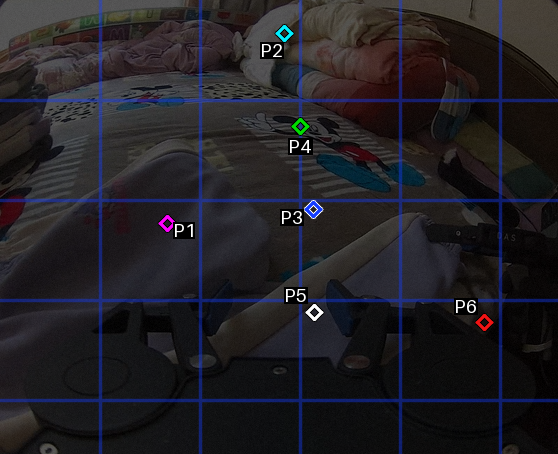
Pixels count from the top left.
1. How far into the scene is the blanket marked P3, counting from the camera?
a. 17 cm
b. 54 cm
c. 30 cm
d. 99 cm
c
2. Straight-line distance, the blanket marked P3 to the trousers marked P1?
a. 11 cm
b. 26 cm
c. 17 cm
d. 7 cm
c
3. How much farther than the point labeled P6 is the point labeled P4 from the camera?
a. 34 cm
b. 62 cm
a
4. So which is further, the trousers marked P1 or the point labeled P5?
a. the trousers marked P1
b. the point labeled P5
a
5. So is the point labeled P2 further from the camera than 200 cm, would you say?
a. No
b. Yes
a
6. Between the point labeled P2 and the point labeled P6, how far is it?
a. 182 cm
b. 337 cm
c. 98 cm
c
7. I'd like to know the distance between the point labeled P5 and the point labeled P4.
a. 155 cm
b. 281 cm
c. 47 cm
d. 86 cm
c
